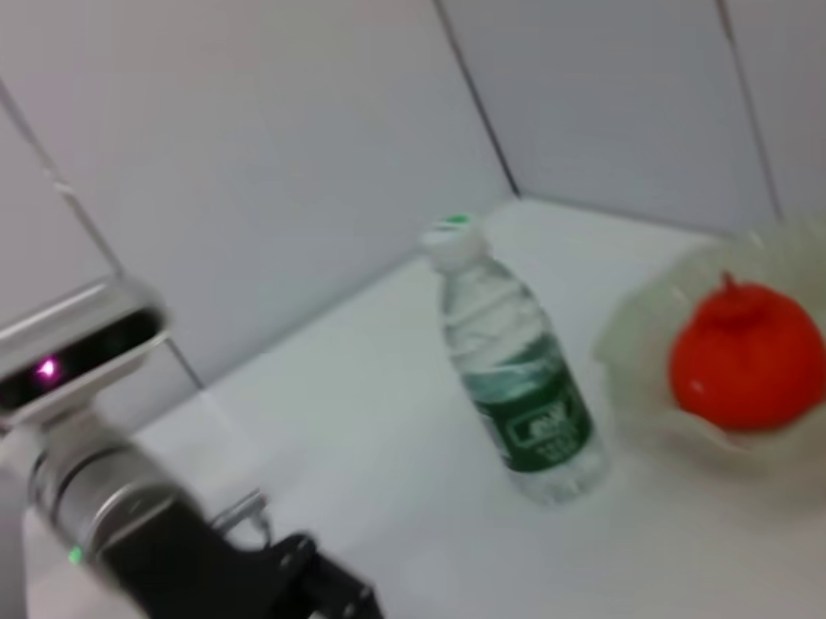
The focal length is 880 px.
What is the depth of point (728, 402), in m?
0.485
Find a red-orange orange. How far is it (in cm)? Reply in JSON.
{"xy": [749, 359], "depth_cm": 48.3}
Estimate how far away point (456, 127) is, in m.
0.973
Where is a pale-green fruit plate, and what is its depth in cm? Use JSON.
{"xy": [629, 346], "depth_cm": 54.8}
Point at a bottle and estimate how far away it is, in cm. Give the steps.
Location: (515, 375)
Opposite edges: (439, 220), (577, 496)
Size in the image = sqrt((577 - 439)^2 + (496 - 220)^2) = 309 px
True size: about 18.3 cm
Depth = focal length * true size / size in the image = 880 * 18.3 / 309 = 52.1 cm
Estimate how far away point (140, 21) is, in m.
0.811
